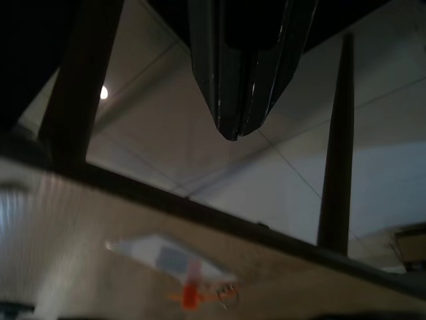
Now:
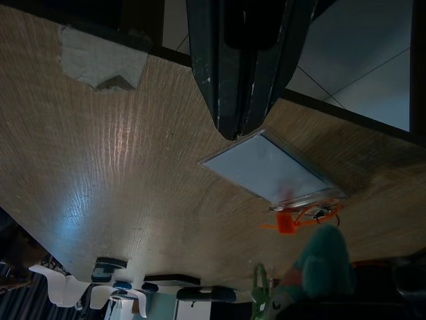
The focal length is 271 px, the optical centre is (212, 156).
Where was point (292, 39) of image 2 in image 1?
on the gripper
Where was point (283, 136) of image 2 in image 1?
moved
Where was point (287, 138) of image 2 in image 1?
moved
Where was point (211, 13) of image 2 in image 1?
on the gripper
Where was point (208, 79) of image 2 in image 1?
on the gripper
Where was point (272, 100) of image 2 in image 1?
on the gripper
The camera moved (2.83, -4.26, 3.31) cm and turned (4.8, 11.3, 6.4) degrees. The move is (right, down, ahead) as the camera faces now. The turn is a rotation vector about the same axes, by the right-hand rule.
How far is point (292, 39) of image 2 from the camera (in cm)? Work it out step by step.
In image 1: it moves with the camera, so can't triangulate
Depth ≈ 6.5 cm
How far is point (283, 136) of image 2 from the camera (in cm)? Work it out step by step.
In image 1: it moved, so can't triangulate
Depth ≈ 20.1 cm
